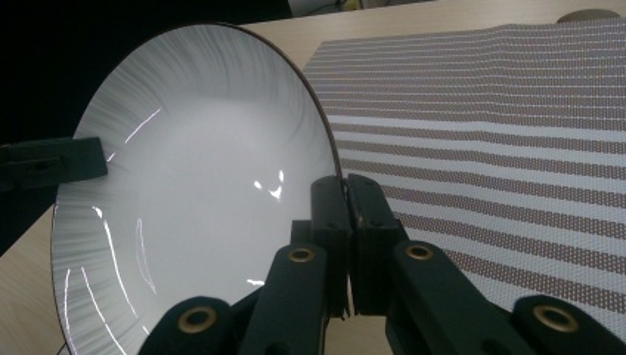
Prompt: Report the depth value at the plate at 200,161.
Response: In this image, the depth of the plate at 200,161 is roughly 7.2in.

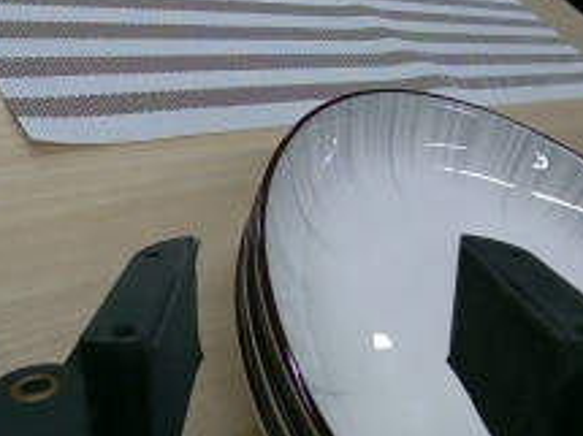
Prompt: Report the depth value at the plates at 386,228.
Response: In this image, the depth of the plates at 386,228 is roughly 8.2in.

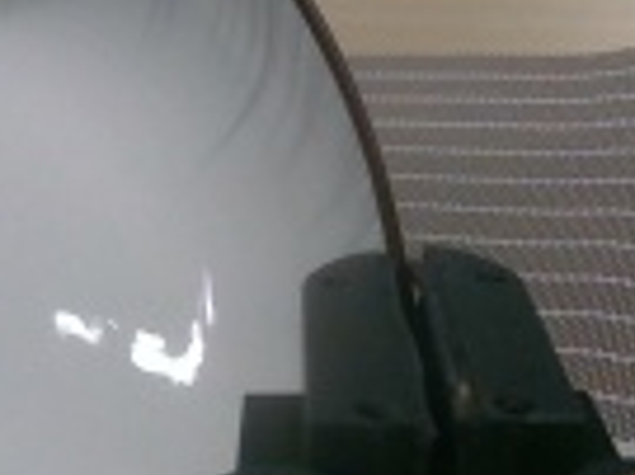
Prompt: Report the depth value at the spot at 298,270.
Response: In this image, the depth of the spot at 298,270 is roughly 6.0in.

